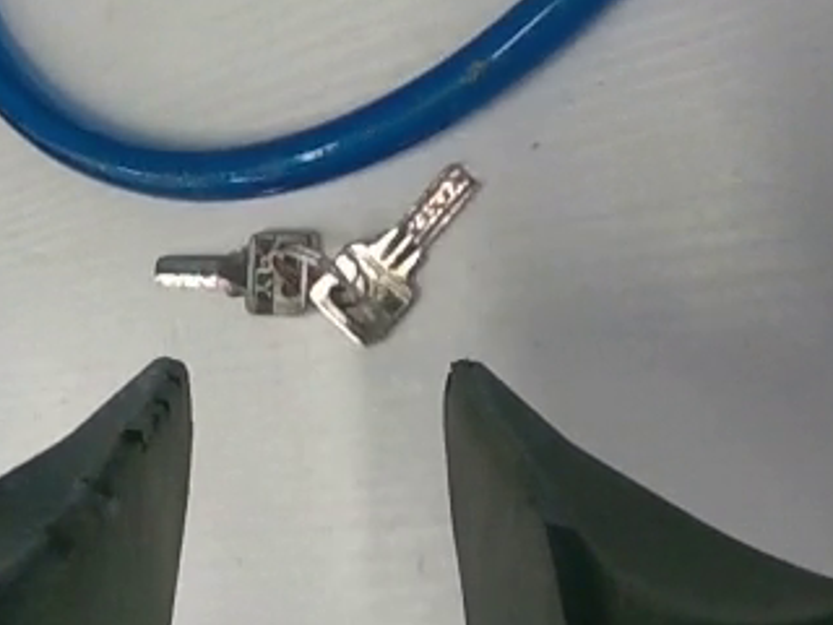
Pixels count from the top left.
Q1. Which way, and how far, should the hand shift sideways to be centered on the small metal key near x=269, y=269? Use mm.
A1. Left by 12 millimetres.

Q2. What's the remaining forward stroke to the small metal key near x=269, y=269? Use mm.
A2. 56 millimetres.

